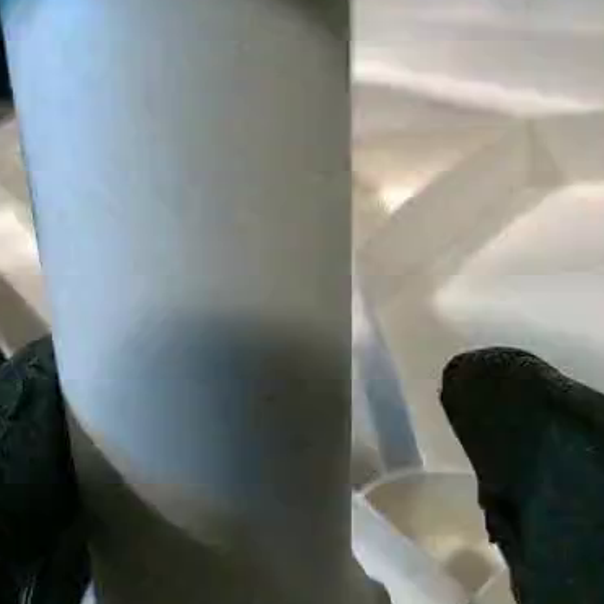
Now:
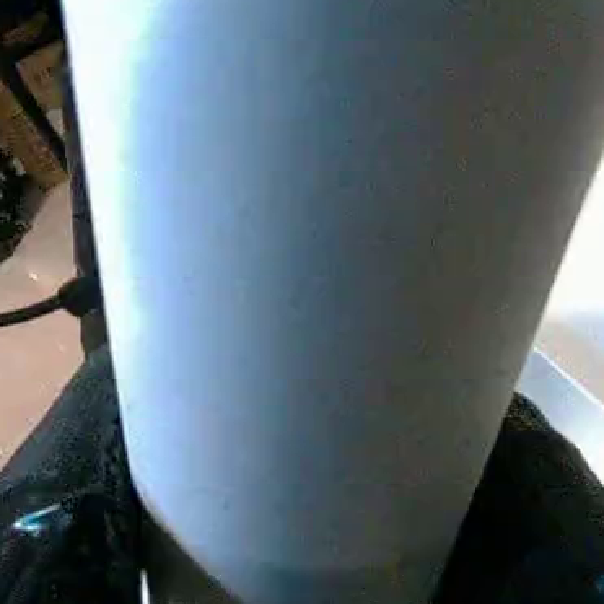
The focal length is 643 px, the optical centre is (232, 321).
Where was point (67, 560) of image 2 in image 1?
on the gripper
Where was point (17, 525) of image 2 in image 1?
on the gripper
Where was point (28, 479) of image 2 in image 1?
on the gripper
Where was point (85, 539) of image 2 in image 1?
on the gripper
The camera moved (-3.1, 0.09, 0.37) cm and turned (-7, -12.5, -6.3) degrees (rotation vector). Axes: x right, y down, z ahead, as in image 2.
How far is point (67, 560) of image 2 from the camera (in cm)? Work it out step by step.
Same point in image 1: it moves with the camera, so can't triangulate
Depth by eye ~ 6.4 cm
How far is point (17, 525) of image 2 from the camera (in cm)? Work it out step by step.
Same point in image 1: it moves with the camera, so can't triangulate
Depth by eye ~ 6.4 cm
